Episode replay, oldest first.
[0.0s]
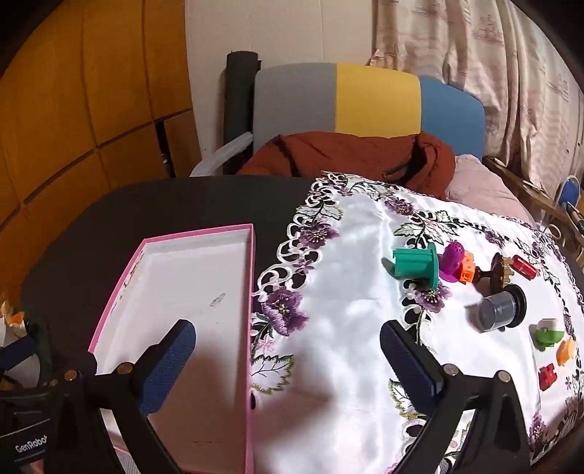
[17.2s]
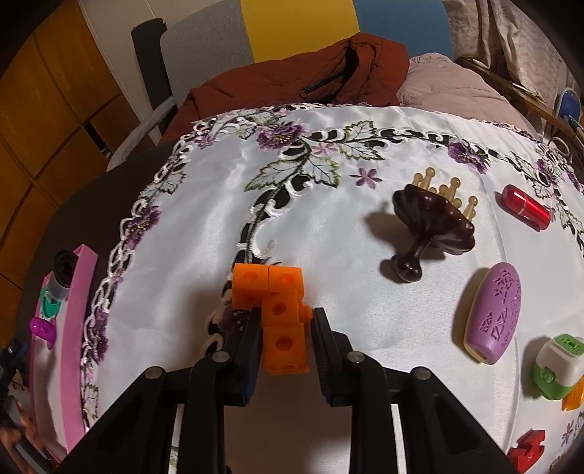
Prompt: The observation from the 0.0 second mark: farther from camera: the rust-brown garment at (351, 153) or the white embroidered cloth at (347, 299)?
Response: The rust-brown garment

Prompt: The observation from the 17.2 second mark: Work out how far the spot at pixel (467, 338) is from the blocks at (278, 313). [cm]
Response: 11 cm

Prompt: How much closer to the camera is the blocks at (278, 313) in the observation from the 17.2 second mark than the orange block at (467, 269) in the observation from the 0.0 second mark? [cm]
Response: 13 cm

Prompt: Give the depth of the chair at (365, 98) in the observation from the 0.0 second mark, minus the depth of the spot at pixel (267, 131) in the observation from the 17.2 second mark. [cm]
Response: 48 cm

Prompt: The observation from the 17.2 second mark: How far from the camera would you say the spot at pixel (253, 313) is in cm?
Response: 11 cm

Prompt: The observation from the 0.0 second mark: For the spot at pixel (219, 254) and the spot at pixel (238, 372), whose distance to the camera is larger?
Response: The spot at pixel (219, 254)

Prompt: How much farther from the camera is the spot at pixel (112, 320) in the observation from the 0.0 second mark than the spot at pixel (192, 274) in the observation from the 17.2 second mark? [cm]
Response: 4 cm

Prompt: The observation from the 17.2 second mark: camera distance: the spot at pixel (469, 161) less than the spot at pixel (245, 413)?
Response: No

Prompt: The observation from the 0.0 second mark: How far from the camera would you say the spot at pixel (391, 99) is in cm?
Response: 71 cm

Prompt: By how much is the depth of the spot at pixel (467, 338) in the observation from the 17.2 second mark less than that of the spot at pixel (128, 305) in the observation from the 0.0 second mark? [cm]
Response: 15 cm

